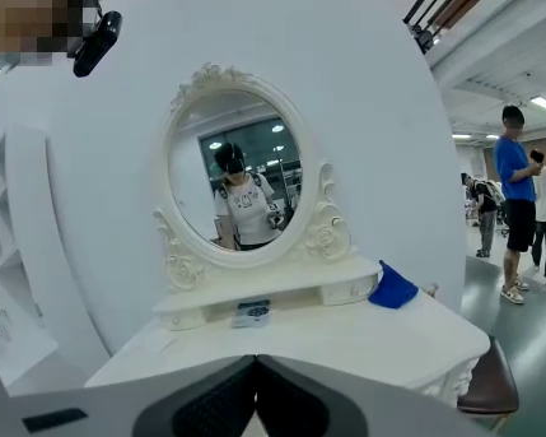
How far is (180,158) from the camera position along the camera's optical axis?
644 millimetres

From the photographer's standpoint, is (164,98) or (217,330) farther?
(164,98)

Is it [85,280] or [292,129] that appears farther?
[85,280]

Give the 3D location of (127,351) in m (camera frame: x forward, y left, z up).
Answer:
(0.417, 0.465, -0.404)

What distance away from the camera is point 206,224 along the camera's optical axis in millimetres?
649

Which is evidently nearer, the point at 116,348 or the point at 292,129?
the point at 292,129

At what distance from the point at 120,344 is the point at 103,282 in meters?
0.370

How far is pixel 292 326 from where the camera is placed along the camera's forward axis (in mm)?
456

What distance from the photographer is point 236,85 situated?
606 mm

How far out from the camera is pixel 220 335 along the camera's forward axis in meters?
0.465

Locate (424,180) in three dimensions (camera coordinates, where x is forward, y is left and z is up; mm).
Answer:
(633, -556, 162)

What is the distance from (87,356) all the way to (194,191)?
1.039 m

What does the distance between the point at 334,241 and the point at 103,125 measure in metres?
1.044

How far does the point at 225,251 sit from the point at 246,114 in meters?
0.476

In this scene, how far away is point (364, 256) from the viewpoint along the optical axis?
0.622 m

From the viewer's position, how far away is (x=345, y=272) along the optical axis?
0.531m

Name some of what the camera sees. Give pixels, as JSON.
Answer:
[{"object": "brown seat", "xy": [489, 381]}, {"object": "oval mirror", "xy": [237, 171]}]

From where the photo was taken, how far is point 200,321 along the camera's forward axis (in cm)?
52.6
